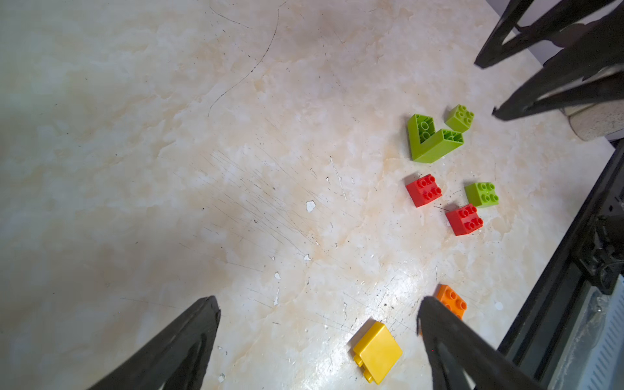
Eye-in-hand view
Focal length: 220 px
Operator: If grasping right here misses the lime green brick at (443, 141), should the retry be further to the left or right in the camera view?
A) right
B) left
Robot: A) right
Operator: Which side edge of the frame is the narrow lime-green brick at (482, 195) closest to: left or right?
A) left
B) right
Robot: B) right
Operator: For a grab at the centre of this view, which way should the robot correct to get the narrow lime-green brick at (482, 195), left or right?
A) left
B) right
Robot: B) right
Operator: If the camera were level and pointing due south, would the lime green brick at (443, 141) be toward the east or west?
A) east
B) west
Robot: B) west
